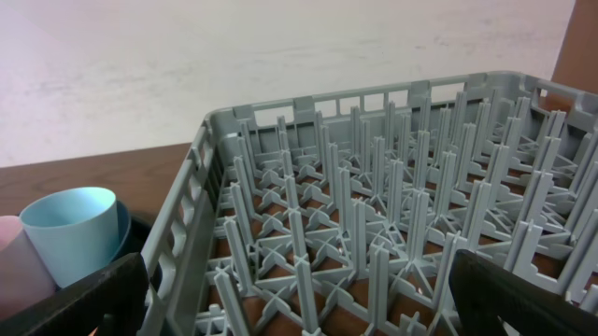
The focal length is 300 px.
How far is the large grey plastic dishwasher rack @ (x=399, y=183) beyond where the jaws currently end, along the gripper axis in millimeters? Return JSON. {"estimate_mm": 211}
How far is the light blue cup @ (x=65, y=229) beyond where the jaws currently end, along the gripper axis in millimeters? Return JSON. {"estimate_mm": 136}
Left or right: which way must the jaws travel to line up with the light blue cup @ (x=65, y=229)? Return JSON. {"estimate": "left"}
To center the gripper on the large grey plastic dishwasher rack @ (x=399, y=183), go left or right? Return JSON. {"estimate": "right"}
